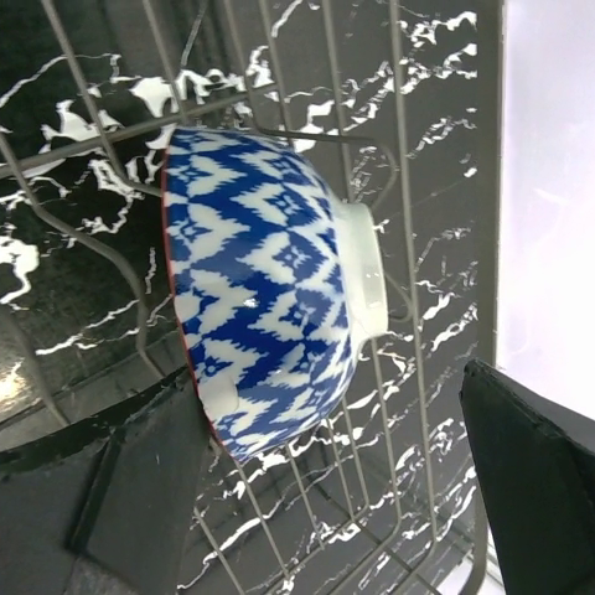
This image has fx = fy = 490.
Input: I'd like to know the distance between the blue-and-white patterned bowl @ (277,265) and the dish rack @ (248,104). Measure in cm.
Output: 12.5 centimeters
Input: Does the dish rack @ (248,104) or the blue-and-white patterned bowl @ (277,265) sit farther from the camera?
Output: the dish rack
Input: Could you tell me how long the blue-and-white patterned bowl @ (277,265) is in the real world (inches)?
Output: 3.7 inches
